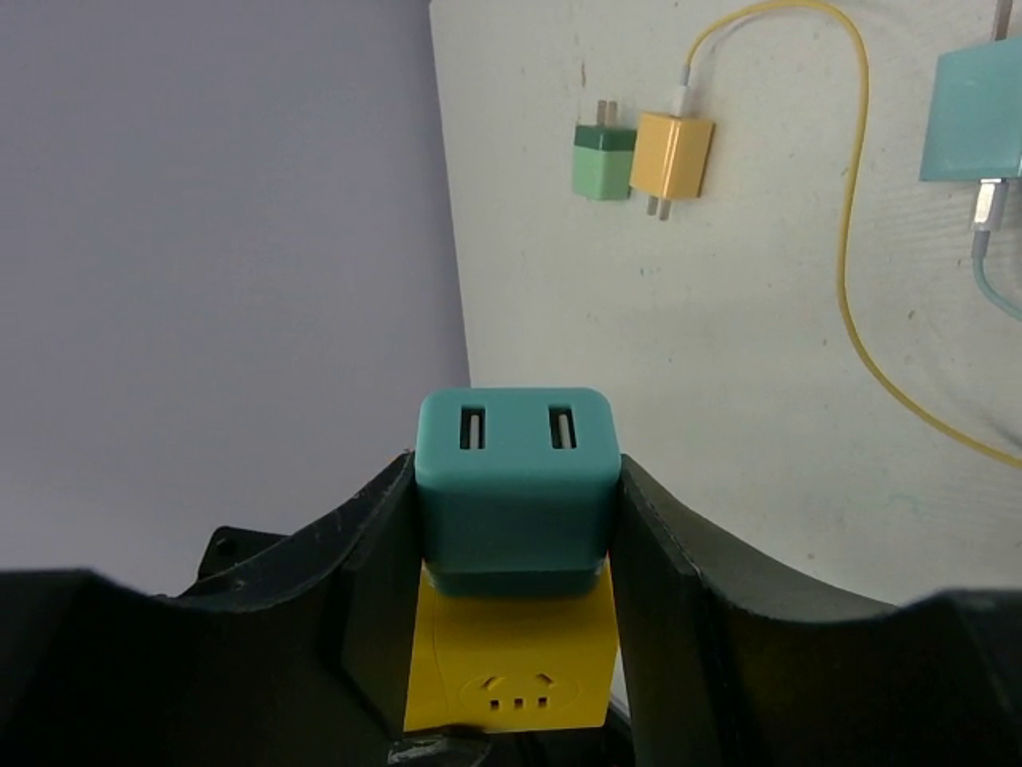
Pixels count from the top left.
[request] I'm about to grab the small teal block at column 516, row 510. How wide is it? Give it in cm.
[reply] 3.8 cm
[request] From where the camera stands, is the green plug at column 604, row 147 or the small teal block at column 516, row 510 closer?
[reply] The small teal block is closer to the camera.
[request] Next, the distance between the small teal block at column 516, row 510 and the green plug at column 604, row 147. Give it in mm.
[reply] Straight line: 333 mm.
